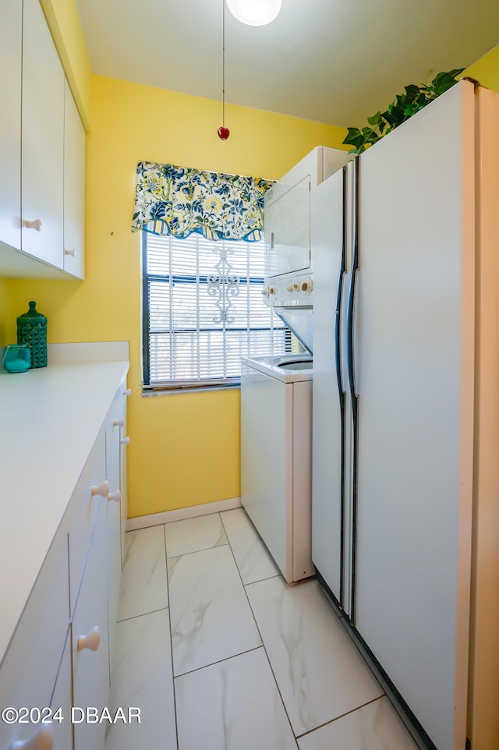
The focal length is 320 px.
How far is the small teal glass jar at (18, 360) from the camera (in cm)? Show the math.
Endpoints: (16, 344), (16, 373)
True size ≈ 14.3 cm
Size in pixels = 373 - 344 = 29 px
Distance = focal length × true size / size in pixels = 320 × 14.3 / 29 = 157.8 cm
